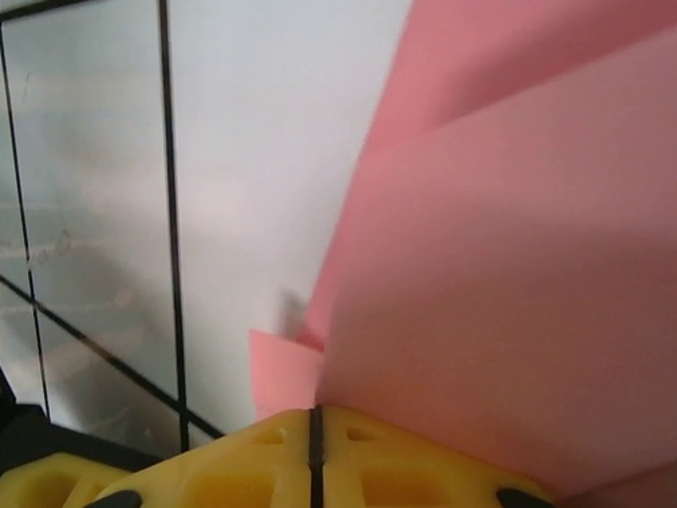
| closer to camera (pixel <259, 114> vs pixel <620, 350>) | Pixel <620, 350>. |
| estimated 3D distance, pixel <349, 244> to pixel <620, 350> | 40 mm. |
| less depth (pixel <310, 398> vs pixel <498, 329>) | Pixel <498, 329>. |
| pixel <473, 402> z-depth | 74 mm. |
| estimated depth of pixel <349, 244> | 84 mm. |
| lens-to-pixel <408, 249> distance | 77 mm. |
